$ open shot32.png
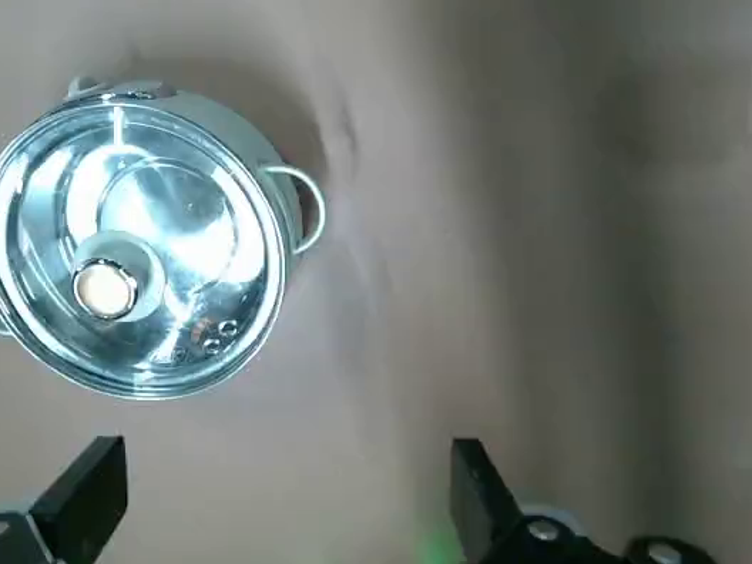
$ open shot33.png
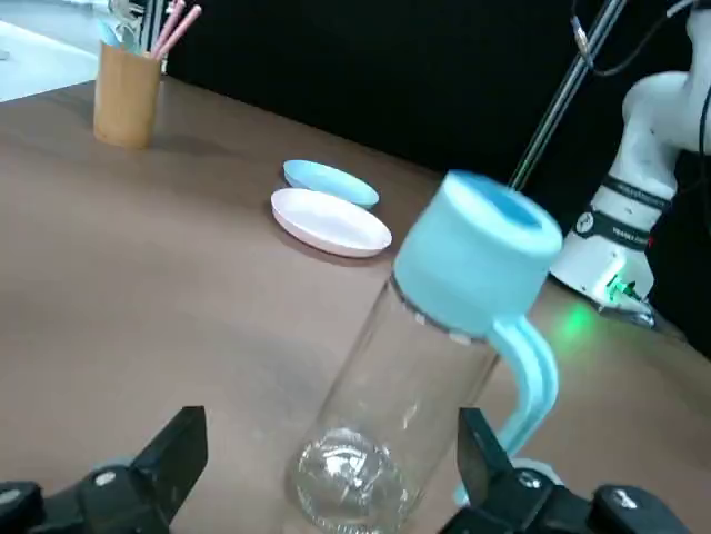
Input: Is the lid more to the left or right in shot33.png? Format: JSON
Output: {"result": "right"}
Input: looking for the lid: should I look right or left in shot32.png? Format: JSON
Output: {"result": "left"}
